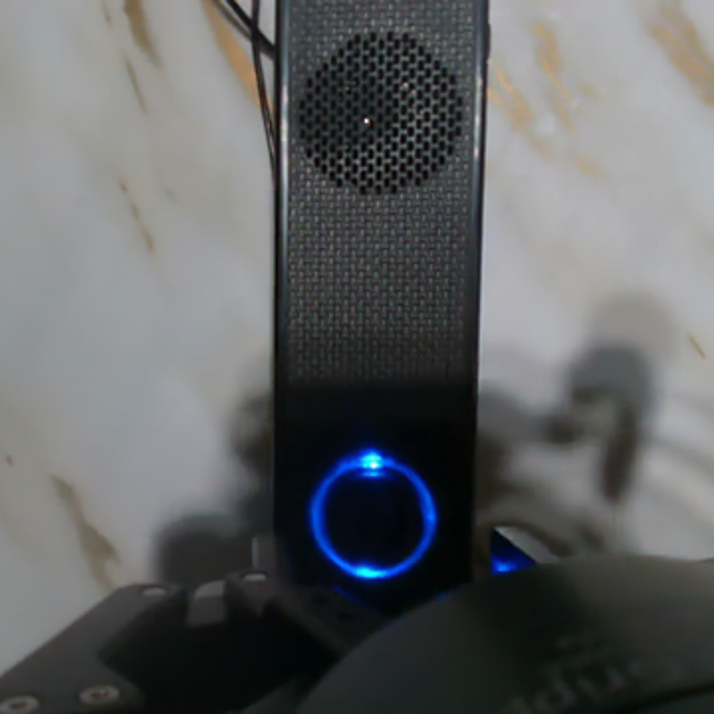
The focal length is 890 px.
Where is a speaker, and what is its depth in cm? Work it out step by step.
Pixel: (381, 58)
Edges: (276, 306), (476, 307)
Span in pixels = sqrt((476 - 276)^2 + (307 - 306)^2) = 200 px
True span: about 5.8 cm
Depth = focal length * true span / span in pixels = 890 * 5.8 / 200 = 25.8 cm
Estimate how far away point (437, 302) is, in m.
0.258
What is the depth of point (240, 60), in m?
0.312
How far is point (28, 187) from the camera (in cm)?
32.5
